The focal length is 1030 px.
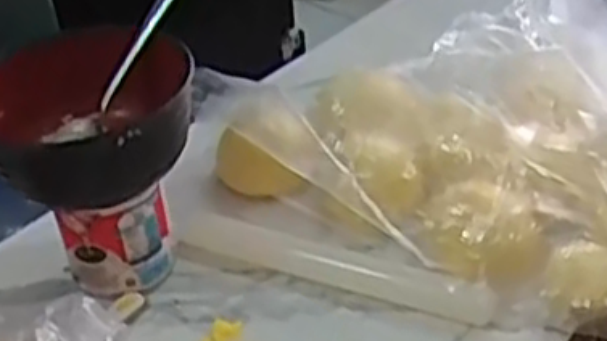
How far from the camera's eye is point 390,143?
2.348ft

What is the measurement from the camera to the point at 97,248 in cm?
66.8

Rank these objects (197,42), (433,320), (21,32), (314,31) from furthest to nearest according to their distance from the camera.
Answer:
1. (314,31)
2. (197,42)
3. (21,32)
4. (433,320)

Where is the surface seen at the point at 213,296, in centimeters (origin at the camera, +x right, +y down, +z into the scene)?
(-6.0, 8.4, 69.1)

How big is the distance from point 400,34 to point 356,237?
279mm

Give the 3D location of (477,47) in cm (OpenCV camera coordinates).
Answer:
(13.4, -9.5, 79.2)

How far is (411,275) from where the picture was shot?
658 mm

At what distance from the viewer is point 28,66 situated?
2.180 ft

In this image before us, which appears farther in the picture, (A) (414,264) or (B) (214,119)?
(B) (214,119)

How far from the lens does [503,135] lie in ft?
2.190

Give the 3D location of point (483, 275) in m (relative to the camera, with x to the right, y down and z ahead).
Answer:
(0.112, 0.066, 0.637)

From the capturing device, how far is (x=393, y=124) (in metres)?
0.732

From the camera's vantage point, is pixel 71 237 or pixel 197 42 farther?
pixel 197 42

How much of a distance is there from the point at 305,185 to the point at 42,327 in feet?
0.687

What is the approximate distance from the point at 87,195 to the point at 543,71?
0.957 feet

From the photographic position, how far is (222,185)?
2.513 ft

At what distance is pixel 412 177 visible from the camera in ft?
2.265

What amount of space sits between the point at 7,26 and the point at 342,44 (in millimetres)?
894

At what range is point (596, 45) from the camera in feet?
2.072

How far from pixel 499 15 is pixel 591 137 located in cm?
24.2

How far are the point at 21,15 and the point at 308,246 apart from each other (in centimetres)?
104.7

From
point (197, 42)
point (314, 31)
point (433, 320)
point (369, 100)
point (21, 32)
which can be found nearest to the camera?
point (433, 320)
